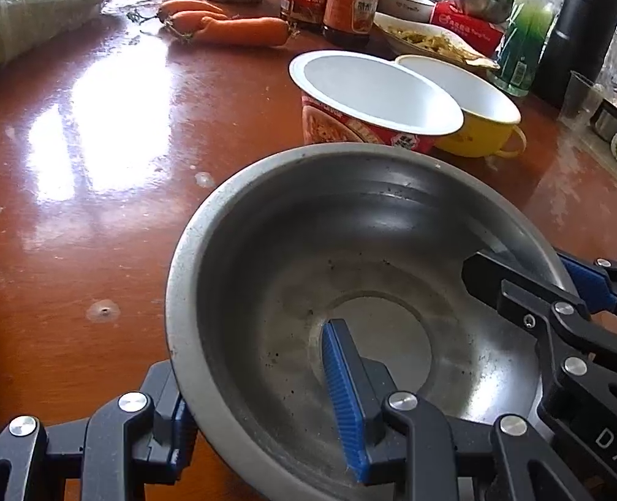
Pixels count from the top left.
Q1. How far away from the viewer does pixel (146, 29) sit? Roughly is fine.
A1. 14 inches

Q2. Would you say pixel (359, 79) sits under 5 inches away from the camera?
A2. no

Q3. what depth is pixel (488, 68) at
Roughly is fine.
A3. 16 inches

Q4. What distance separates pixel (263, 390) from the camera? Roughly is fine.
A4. 5 inches

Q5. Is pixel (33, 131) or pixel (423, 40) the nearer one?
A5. pixel (33, 131)

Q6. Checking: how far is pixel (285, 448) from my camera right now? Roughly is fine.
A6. 4 inches

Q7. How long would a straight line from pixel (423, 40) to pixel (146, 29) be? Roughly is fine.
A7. 14 inches

